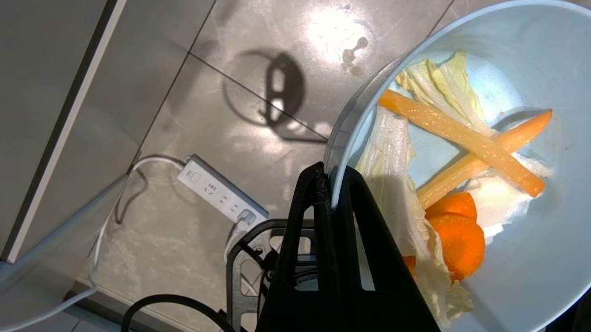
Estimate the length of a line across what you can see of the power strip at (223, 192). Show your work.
Actual size: about 6.3 cm
Endpoints: (213, 206), (231, 183)
Apparent size = sqrt((231 - 213)^2 + (206 - 183)^2) = 29 px
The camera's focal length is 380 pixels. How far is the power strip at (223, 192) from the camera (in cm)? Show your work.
Distance = focal length * actual size / apparent size = 380 * 6.3 / 29 = 82.6 cm
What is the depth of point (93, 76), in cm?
34.0
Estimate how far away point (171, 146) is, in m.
0.79
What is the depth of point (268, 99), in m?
0.76
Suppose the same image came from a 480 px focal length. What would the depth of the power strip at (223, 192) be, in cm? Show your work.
Distance = focal length * actual size / apparent size = 480 * 6.3 / 29 = 104.3 cm
